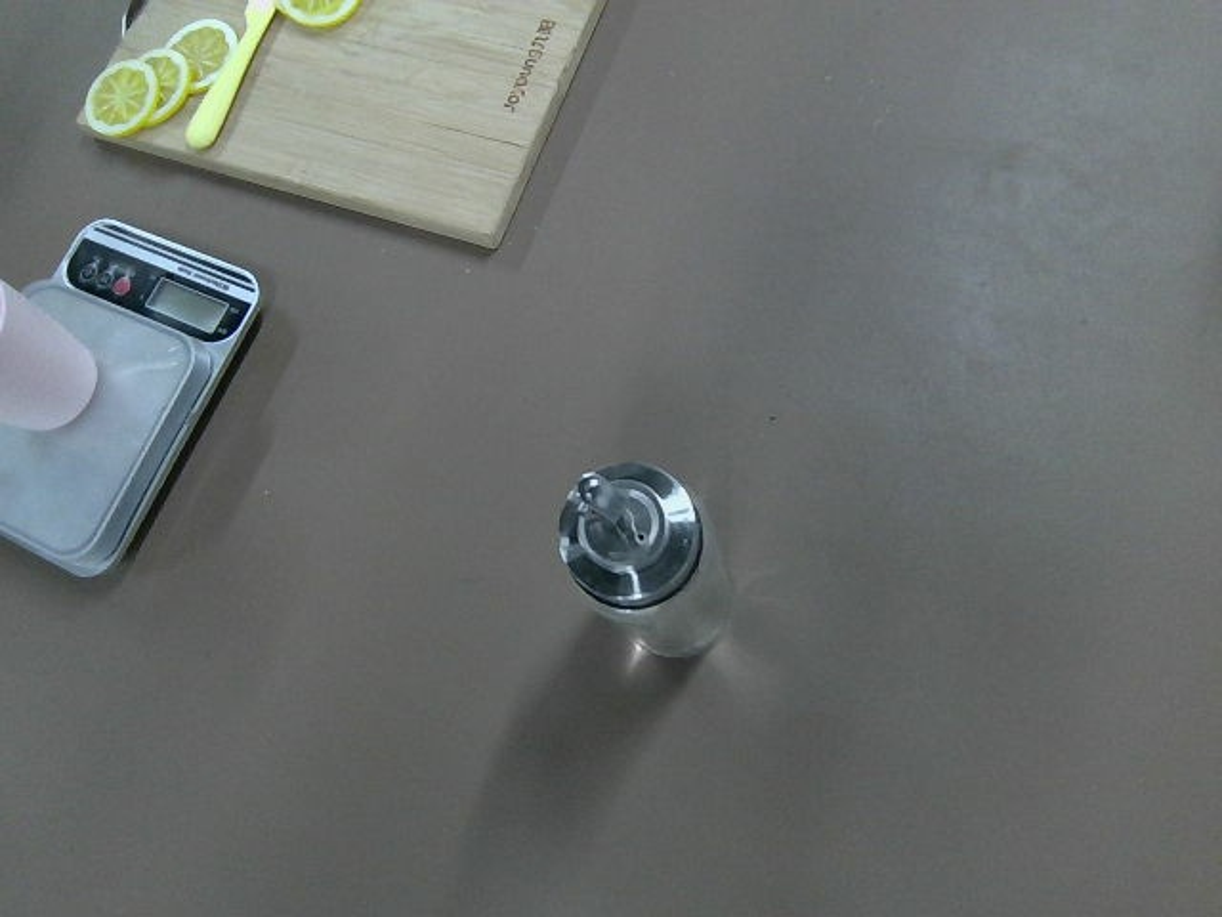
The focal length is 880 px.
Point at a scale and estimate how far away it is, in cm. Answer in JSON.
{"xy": [163, 314], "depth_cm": 54.9}
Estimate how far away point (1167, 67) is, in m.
0.505
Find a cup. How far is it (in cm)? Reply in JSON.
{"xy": [48, 371], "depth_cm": 48.3}
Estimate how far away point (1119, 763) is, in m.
0.414
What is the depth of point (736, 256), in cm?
51.9
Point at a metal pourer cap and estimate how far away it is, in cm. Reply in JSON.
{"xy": [631, 520], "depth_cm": 30.8}
